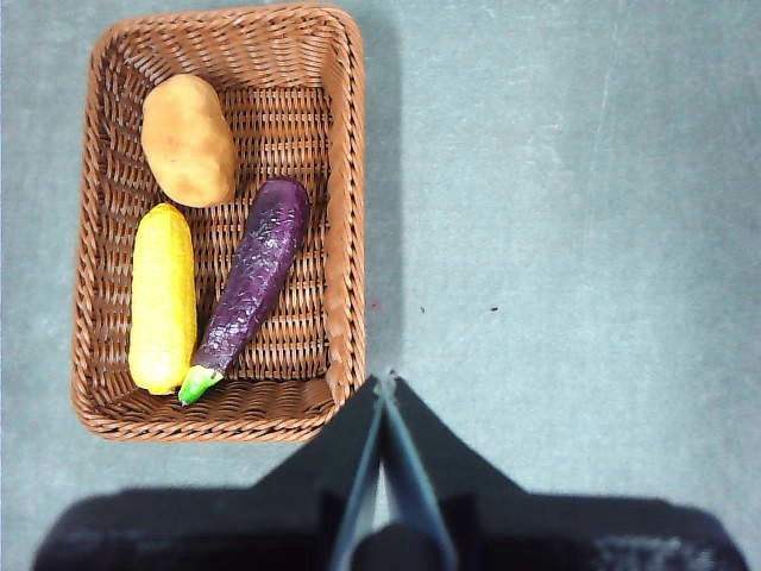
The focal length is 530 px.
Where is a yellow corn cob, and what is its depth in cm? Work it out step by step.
Pixel: (162, 295)
Endpoints: (160, 394), (168, 203)
Apparent size = sqrt((168 - 160)^2 + (394 - 203)^2) = 191 px
Real size ≈ 13.2 cm
Distance = focal length * real size / apparent size = 530 * 13.2 / 191 = 36.6 cm
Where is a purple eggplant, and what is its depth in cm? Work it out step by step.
Pixel: (250, 280)
Endpoints: (212, 387), (294, 180)
Apparent size = sqrt((294 - 212)^2 + (387 - 180)^2) = 223 px
Real size ≈ 15.1 cm
Distance = focal length * real size / apparent size = 530 * 15.1 / 223 = 35.9 cm
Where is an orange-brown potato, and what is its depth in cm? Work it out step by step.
Pixel: (188, 139)
Endpoints: (171, 77), (203, 206)
Apparent size = sqrt((203 - 171)^2 + (206 - 77)^2) = 133 px
Real size ≈ 8.7 cm
Distance = focal length * real size / apparent size = 530 * 8.7 / 133 = 34.7 cm
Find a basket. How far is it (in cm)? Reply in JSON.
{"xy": [346, 214], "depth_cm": 34.9}
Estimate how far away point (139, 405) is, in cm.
36.6
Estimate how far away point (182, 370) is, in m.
0.36
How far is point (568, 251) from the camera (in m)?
0.40
